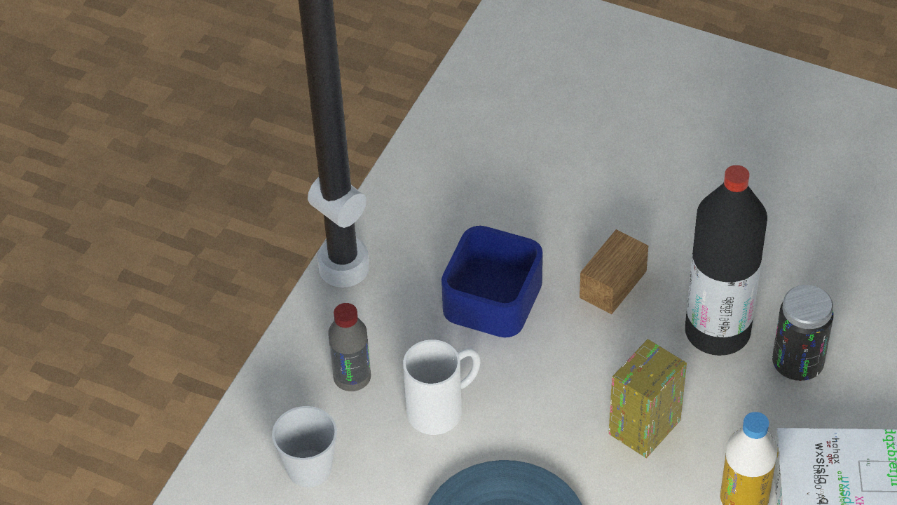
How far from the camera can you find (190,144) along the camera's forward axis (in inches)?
154.11

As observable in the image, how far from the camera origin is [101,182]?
3.860 m

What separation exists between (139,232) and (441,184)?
1.024 meters

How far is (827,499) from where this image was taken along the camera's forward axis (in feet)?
8.218

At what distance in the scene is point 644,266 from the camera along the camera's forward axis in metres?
2.796

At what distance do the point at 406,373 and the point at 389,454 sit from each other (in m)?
0.121

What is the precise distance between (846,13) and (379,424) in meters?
1.819

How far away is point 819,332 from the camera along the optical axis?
2606 mm

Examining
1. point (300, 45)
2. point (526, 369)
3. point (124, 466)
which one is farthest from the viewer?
point (300, 45)

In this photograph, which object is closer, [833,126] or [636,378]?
[636,378]

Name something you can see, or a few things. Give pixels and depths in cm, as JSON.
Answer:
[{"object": "jar", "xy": [803, 332], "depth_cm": 260.6}, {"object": "block", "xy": [613, 271], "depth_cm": 274.2}]

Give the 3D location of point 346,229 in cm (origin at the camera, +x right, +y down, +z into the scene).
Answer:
(-13.6, -3.0, 273.6)

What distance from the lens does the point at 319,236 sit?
3.761 meters

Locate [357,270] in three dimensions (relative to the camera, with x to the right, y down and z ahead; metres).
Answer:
(-0.123, 0.024, 2.787)

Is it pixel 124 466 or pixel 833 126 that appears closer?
pixel 833 126

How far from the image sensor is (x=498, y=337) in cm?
274.8

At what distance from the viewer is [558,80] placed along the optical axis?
3.047 metres

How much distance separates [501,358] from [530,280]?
0.111 meters
